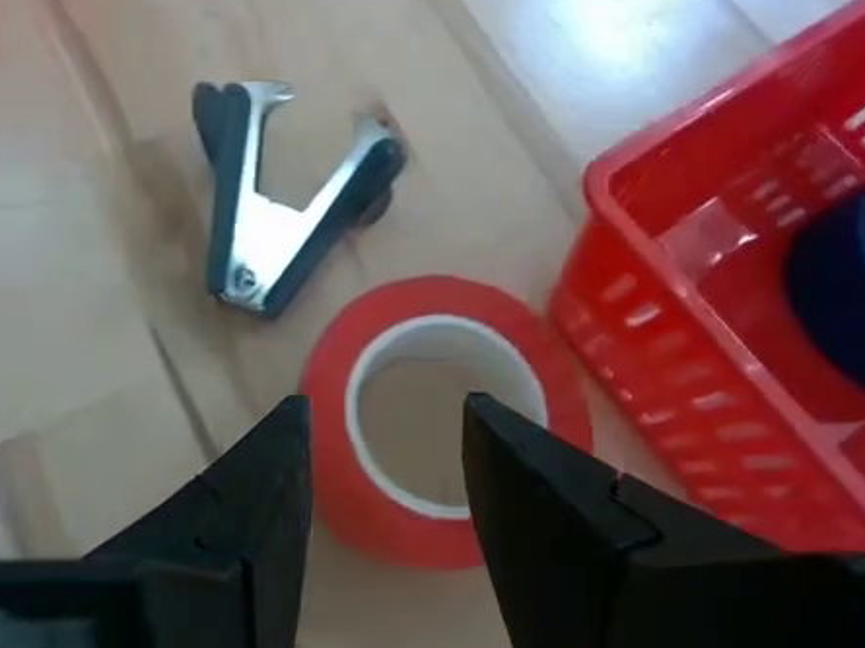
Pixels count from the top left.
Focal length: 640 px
Query: Numbering them 1 and 2 from the right in this photo, which gets number 1, the red tape roll at 432,413 or the staple remover at 276,207?
(A) the staple remover
(B) the red tape roll
Result: (B)
Query: To drag a selection box from the center of the red tape roll at 432,413 to the center of the staple remover at 276,207 in top-origin pixel coordinates, would the y displacement be positive or negative?
(A) positive
(B) negative
Result: (B)
Query: A tight bounding box around the staple remover at 276,207 must grow to also include the red tape roll at 432,413. Which side edge has to be pushed outward, the right or left one?
(A) left
(B) right
Result: (B)
